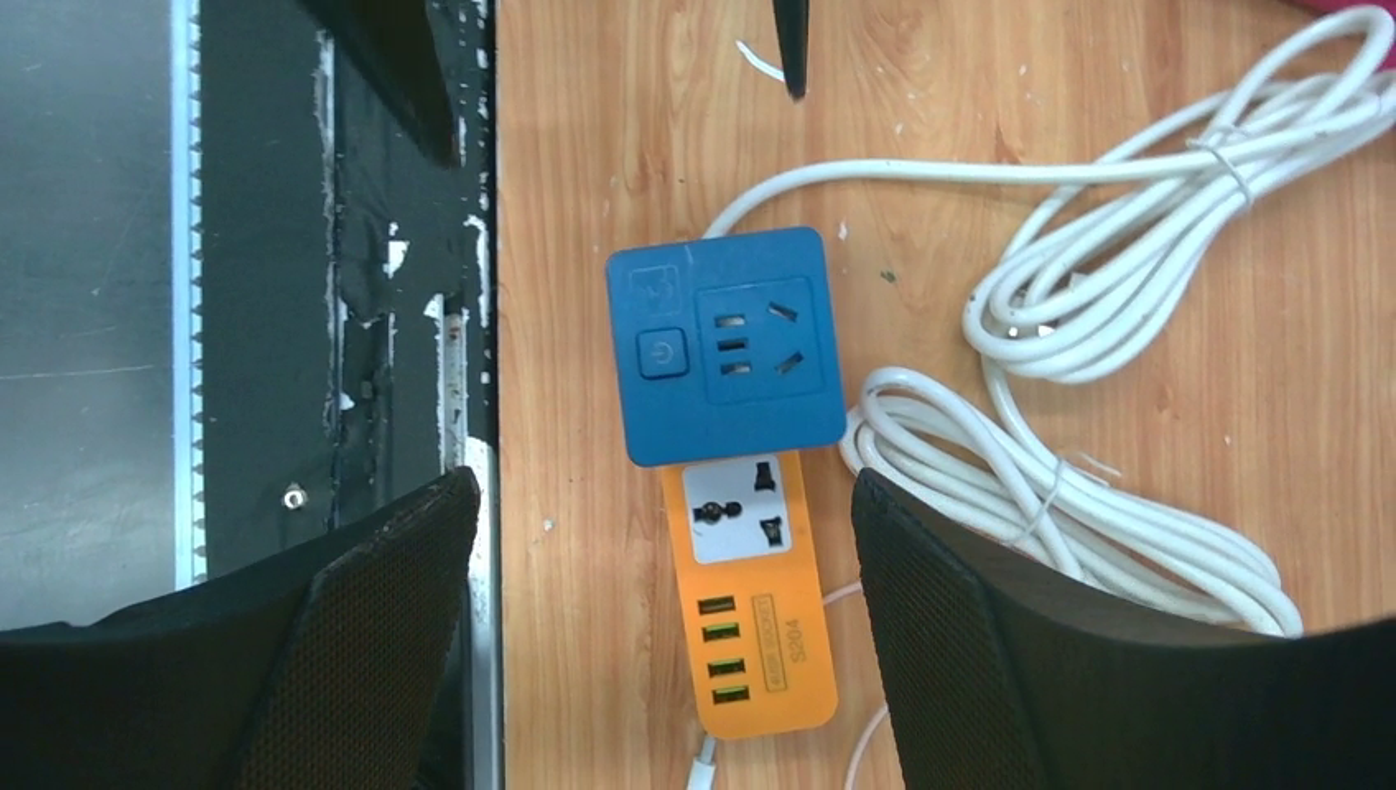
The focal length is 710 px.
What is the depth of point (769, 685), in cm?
24.3
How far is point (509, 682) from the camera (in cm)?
27.9
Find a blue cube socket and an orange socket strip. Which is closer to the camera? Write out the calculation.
Blue cube socket: at (720, 300), depth: about 18.8 cm
Orange socket strip: at (743, 550), depth: about 24.4 cm
Comparison: 18.8 < 24.4
Answer: blue cube socket
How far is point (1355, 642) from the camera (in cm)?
3.9
